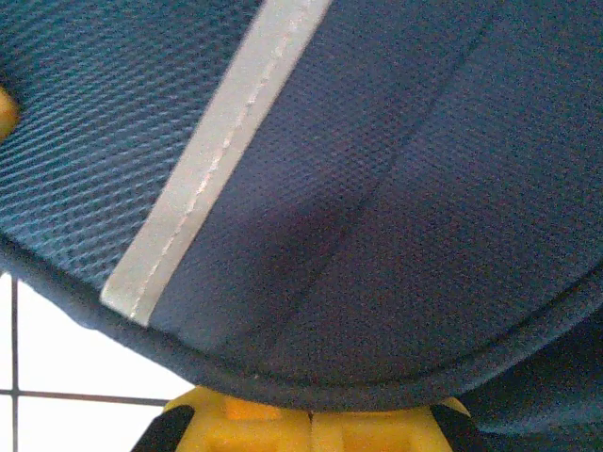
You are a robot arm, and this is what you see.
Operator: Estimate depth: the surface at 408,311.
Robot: It's 7.1 cm away.
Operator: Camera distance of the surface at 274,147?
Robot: Its depth is about 7.0 cm.
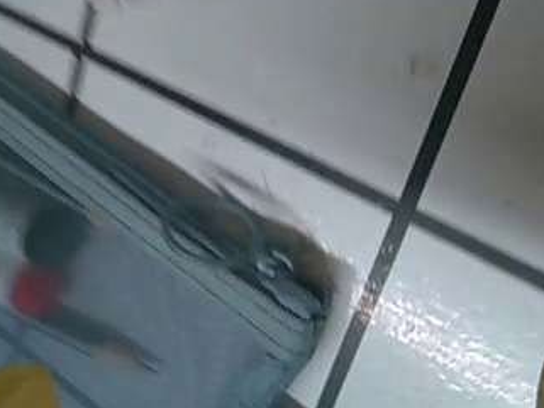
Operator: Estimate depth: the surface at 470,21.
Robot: It's 12.8 cm away.
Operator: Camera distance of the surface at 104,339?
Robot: Its depth is about 19.5 cm.
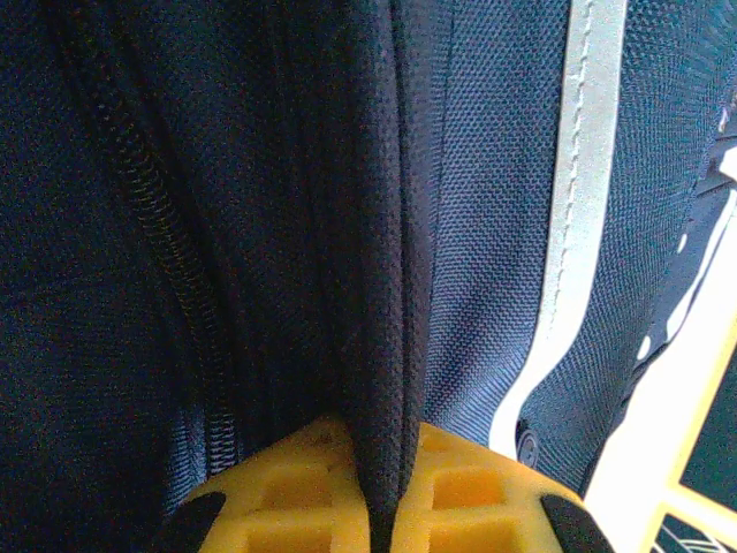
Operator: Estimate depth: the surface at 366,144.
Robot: It's 6.1 cm away.
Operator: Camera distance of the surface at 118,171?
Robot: Its depth is about 8.1 cm.
